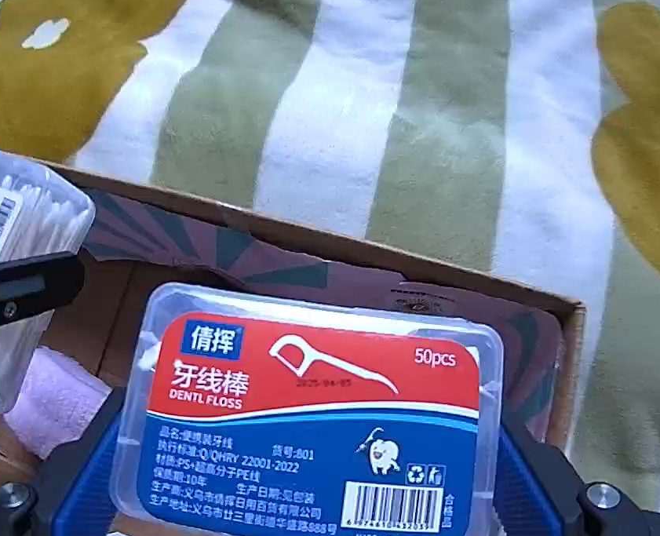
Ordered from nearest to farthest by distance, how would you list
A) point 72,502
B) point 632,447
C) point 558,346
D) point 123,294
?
1. point 72,502
2. point 558,346
3. point 632,447
4. point 123,294

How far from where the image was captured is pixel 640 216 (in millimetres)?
242

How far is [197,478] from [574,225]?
23.4 cm

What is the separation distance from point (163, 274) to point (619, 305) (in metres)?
0.256

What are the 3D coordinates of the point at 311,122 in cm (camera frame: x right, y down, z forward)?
(-1.0, -8.6, 27.5)

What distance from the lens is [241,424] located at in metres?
0.084

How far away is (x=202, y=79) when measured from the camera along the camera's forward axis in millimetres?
287

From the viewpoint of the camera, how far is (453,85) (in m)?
0.295

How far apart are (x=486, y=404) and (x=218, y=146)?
0.227m

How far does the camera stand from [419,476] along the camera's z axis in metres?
0.081

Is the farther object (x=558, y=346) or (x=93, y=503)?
(x=558, y=346)

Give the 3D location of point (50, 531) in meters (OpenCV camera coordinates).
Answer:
(-0.044, 0.042, 0.059)

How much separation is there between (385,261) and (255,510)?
11.1 cm

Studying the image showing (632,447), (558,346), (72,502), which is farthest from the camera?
(632,447)

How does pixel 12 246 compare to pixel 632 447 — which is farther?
pixel 632 447

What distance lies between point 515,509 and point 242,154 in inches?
9.22

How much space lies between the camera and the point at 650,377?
0.214 metres

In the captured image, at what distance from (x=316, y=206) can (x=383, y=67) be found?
0.120 meters

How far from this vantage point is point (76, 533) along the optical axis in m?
0.064

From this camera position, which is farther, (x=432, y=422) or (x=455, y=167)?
(x=455, y=167)

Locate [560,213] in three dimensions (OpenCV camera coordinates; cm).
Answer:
(12.8, -3.0, 24.5)

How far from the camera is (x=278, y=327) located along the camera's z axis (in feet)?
0.300

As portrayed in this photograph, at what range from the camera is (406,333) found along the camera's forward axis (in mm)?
94
